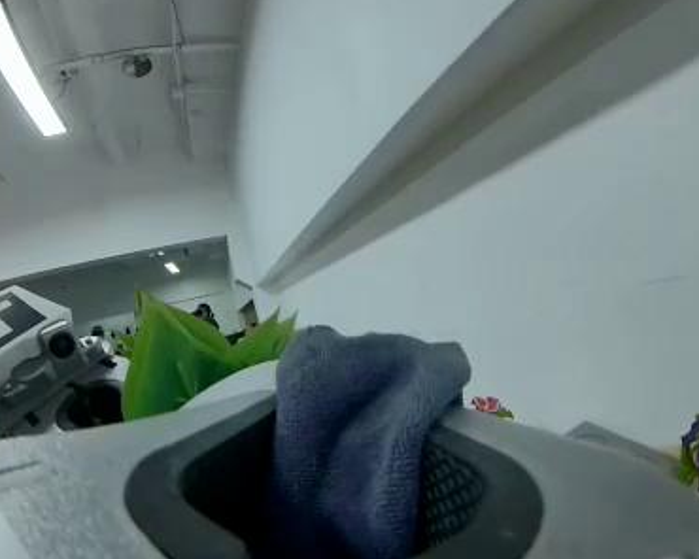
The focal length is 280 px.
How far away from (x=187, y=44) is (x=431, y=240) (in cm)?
216.8

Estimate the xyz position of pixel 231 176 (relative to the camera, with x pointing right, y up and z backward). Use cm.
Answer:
(-133.1, 115.0, -293.3)

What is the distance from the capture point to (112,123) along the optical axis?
2015 millimetres

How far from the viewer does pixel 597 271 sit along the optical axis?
16.12 inches

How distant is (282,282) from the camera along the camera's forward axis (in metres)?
2.499

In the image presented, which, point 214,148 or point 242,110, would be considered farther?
point 214,148

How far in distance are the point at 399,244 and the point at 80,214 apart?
349.8 centimetres

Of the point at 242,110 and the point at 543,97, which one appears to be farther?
the point at 242,110

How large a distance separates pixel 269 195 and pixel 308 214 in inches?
25.37

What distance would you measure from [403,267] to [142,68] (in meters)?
2.070

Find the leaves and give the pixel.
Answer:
[186, 346]

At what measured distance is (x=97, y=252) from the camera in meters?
2.431

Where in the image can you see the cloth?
(365, 403)

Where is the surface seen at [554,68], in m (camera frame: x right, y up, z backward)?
(0.363, 0.357, -0.360)

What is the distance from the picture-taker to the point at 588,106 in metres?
0.340

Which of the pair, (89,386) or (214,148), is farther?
(214,148)

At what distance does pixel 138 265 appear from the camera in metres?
5.441

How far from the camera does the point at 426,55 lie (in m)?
0.411

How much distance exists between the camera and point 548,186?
1.480 ft
